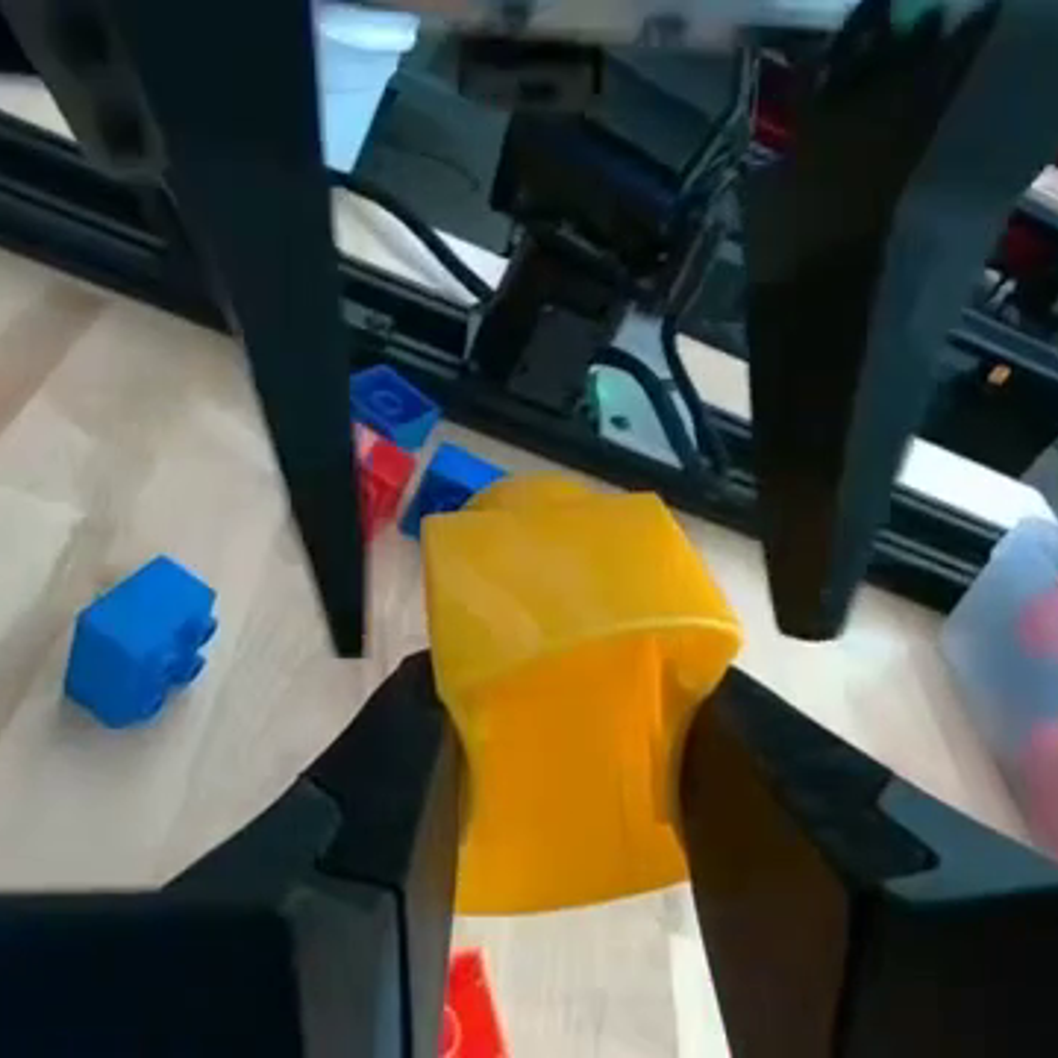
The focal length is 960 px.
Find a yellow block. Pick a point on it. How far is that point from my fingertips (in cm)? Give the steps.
Where the fingertips would meet: pixel (564, 695), depth ≈ 10.9 cm
Yellow block: pixel (580, 618), depth ≈ 9.4 cm
Forward = object depth − fingertip depth = 9.4 − 10.9 = -1.5 cm
Right of the fingertips ≈ 0.0 cm
Down from the fingertips ≈ -1.0 cm
Straight-line distance = √(forward² + right² + down²) = √((-1.5)² + 0.0² + (-1.0)²) = 1.8 cm
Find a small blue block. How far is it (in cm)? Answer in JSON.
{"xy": [392, 407], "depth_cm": 37.1}
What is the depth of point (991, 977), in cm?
4.7
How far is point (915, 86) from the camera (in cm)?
11.0
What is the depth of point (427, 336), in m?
0.435
